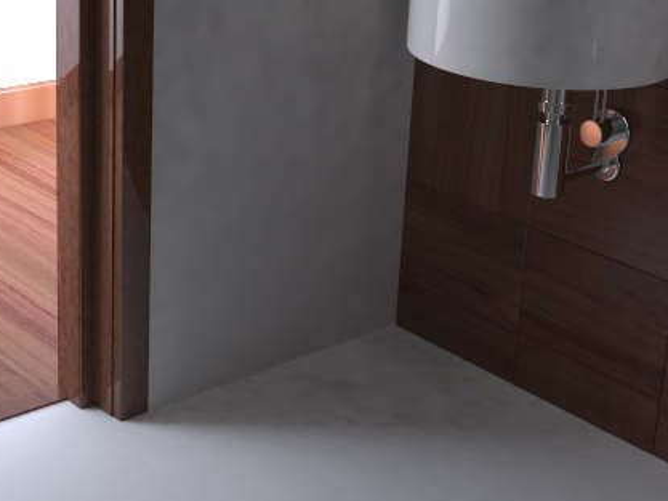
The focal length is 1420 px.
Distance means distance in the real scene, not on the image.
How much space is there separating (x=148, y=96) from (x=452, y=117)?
634 mm

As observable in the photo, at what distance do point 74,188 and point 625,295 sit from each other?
3.11ft

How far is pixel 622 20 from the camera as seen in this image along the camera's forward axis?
6.47 feet

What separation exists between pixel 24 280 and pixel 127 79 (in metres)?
0.87

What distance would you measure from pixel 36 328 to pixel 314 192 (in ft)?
2.05

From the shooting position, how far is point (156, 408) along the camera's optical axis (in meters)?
2.52

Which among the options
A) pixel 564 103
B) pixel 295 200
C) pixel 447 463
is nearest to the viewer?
pixel 564 103

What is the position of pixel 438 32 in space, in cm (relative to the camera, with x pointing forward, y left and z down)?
(205, -15, -32)

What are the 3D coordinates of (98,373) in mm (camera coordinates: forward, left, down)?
(2490, 410, 213)

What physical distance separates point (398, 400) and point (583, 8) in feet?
3.02

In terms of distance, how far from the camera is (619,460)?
8.05 feet

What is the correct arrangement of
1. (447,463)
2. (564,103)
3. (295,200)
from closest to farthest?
1. (564,103)
2. (447,463)
3. (295,200)

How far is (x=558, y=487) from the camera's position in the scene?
93.0 inches

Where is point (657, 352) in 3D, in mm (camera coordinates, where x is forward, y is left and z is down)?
(2413, -542, 170)

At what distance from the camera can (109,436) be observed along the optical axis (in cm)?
243

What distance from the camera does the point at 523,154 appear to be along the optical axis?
2.54 metres

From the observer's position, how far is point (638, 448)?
2.49 metres

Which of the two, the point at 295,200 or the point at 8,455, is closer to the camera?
the point at 8,455

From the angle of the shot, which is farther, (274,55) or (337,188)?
(337,188)

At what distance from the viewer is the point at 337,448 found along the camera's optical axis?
2432mm

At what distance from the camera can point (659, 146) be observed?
231cm

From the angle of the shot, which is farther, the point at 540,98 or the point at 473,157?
the point at 473,157

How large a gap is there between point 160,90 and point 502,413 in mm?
849
